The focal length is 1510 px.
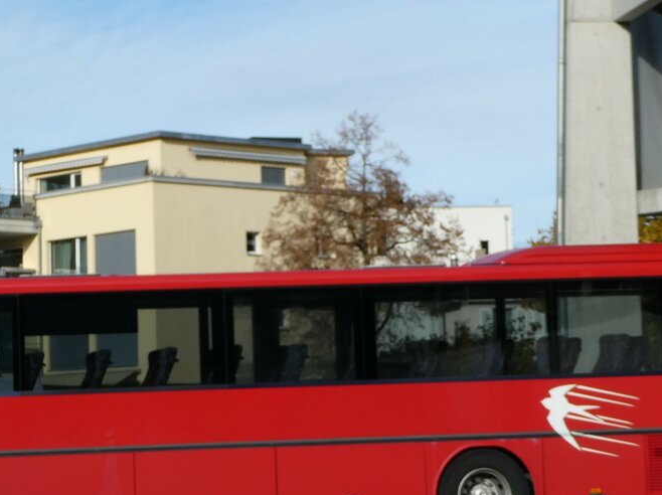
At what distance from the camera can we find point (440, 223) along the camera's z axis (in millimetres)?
42453

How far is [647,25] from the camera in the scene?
28170mm

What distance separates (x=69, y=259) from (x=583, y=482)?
127ft

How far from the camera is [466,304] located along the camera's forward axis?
16.2 metres

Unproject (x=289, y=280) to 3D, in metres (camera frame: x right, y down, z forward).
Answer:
(-0.44, 0.35, 15.94)

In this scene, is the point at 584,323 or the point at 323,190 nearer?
the point at 584,323

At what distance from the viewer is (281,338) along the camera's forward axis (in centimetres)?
1594

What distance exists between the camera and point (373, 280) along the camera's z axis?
52.7ft

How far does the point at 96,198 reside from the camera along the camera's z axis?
51869 millimetres

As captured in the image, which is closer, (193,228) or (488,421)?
(488,421)

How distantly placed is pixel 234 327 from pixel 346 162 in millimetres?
26785

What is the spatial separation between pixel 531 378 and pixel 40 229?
129 ft

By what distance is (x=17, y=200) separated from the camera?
180 feet

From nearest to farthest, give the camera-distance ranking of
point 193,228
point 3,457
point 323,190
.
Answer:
point 3,457 < point 323,190 < point 193,228

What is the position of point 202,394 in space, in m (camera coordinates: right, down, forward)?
(-1.34, 1.54, 15.66)

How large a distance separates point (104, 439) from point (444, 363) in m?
3.65

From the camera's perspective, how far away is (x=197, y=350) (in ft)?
51.6

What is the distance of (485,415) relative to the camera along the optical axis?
16.0 metres

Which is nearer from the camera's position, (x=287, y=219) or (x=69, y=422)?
(x=69, y=422)

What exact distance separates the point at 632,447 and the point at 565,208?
1080 centimetres

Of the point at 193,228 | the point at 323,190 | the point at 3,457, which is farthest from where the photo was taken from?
the point at 193,228

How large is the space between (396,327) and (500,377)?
4.02ft

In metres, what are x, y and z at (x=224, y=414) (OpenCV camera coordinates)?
(-1.10, 1.73, 15.63)
